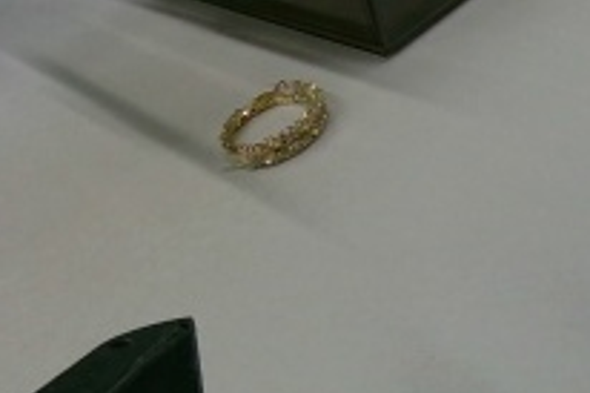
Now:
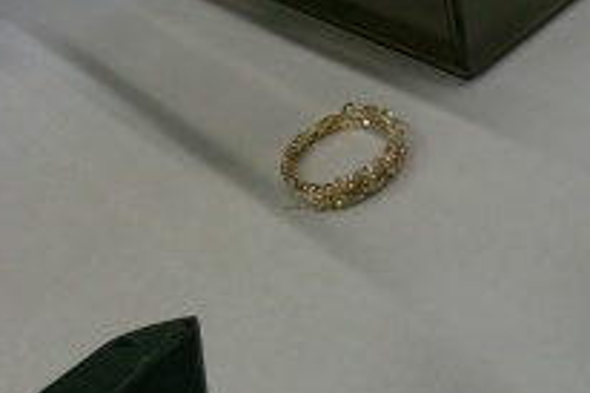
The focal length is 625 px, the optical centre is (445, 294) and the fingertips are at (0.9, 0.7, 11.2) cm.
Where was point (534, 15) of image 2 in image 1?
[443, 0]
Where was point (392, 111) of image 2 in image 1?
[315, 83]
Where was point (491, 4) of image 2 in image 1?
out of view
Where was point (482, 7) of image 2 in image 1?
out of view
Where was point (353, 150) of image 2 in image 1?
[283, 118]
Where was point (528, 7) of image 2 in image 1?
out of view
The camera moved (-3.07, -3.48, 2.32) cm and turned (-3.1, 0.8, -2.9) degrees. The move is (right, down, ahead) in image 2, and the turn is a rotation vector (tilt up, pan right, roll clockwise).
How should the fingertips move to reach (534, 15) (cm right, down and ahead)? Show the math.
Same point in image 1: (443, 0)
Lens distortion: small
Corrected for the turn = (443, 0) rotated by (3.1, -0.8, 2.9) degrees = (450, -42)
Parallax in x = 450 - 534 = -84 px
Pixels from centre = 450 - 445 = 5 px
Depth = (focal length * move right - pixels from centre * move ahead) / parallax = (625 * (-3.07) - 5 * 2.32) / (-84) = (-1918.75 - 11.6) / (-84) = -1930.35 / (-84) = 23.0 cm
Right of the camera = (x - centre x) * depth / focal length = (534 - 445) * 23.0 / 625 = 3.3 cm
Down from the camera = (y - centre y) * depth / focal length = (15 - 294) * 23.0 / 625 = -10.3 cm
From the fingertips = (right, down, depth) - fingertips = (3.3, -10.3, 23.0) - (0.9, 0.7, 11.2) = (2.4, -11.0, 11.8) cm
Would the fingertips close on that exact spot? no
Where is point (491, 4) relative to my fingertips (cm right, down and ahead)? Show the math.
Same point in image 1: out of view, so can't triangulate
Depth by eye ≈ 21.3 cm
Right of the camera = (x - centre x) * depth / focal length = (491 - 445) * 21.3 / 625 = 1.6 cm
Down from the camera = (y - centre y) * depth / focal length = (4 - 294) * 21.3 / 625 = -9.9 cm
From the fingertips = (right, down, depth) - fingertips = (1.6, -9.9, 21.3) - (0.9, 0.7, 11.2) = (0.7, -10.6, 10.1) cm
Would the fingertips close on that exact spot? no
